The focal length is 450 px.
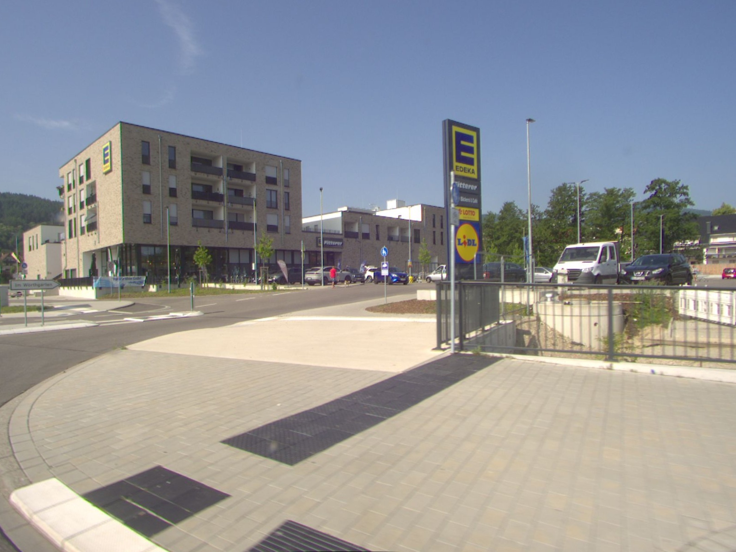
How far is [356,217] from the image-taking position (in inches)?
2816

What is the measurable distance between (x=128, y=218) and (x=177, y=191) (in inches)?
251

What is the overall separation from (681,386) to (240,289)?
39.6m

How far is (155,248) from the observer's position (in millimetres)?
56013

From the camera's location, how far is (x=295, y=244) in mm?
62376

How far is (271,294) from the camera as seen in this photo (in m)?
33.3

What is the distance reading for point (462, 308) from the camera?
8.71 m

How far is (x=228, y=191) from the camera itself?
54.9 meters

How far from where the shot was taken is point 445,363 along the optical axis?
7643 mm

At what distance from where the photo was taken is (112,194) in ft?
158

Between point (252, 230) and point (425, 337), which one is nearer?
point (425, 337)

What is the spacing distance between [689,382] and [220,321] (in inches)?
638

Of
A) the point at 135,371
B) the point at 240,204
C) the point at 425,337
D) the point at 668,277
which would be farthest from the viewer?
the point at 240,204

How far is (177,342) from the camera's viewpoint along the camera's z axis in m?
11.3

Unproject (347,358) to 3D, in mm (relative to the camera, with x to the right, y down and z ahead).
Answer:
(-395, 1484, 8432)

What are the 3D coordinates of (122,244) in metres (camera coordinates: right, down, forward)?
(-26.62, -3.31, 47.35)

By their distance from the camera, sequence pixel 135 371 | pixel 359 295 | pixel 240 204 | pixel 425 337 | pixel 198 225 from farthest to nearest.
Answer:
pixel 240 204, pixel 198 225, pixel 359 295, pixel 425 337, pixel 135 371

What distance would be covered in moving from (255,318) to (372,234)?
2179 inches

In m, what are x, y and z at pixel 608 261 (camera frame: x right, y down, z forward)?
(11.44, -0.66, 22.37)

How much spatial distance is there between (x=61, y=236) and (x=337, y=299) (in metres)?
68.6

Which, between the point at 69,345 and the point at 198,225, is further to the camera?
the point at 198,225

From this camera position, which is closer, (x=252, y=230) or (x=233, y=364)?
(x=233, y=364)

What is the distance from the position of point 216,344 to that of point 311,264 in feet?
186
